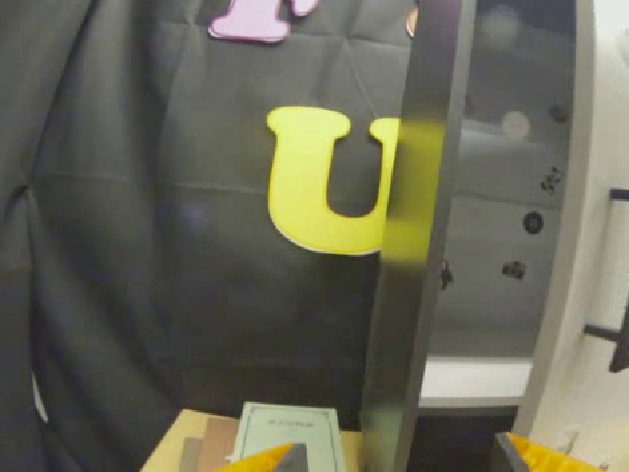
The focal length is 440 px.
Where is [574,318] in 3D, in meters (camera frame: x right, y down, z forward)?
(0.150, 0.057, 0.212)

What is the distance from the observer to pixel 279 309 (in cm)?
87.2

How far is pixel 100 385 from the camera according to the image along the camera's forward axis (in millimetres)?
835

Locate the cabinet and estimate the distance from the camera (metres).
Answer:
(420, 257), 0.429 metres

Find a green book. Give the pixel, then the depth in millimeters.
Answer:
(323, 456), 601 millimeters

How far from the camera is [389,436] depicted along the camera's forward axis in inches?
18.52

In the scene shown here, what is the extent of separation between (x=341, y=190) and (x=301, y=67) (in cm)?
32.2

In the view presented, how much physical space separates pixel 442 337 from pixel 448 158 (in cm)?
37.1

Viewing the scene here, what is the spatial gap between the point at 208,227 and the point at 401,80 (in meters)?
0.544

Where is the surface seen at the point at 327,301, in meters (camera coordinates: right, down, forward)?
(0.025, 0.153, 0.870)

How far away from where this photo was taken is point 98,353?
83.2 centimetres

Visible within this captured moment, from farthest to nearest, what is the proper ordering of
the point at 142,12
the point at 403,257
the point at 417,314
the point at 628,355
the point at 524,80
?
1. the point at 142,12
2. the point at 524,80
3. the point at 403,257
4. the point at 417,314
5. the point at 628,355

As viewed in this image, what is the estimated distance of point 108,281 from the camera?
0.832 metres

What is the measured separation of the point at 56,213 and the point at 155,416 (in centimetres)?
54.9

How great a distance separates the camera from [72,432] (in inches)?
32.39

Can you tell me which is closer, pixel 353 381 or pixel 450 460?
pixel 450 460

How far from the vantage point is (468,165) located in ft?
2.230

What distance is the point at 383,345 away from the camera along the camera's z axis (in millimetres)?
574

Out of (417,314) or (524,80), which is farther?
(524,80)
